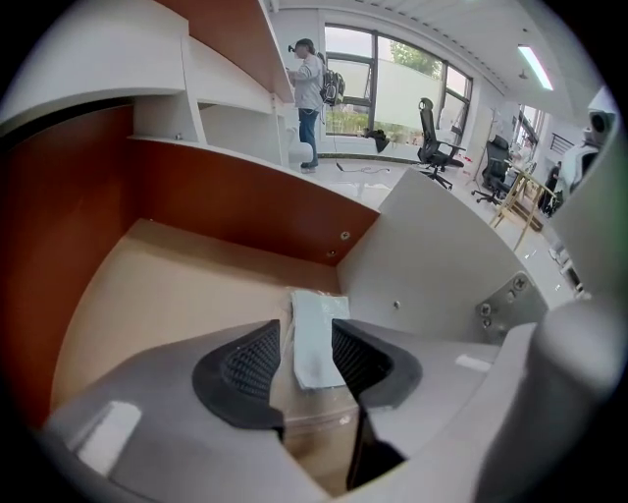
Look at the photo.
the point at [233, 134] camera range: 44.7 cm.
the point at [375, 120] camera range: 220.6 cm.
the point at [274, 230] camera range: 15.9 cm.
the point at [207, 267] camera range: 13.0 cm.
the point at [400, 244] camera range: 11.9 cm.
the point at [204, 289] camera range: 11.6 cm.
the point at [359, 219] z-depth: 15.6 cm.
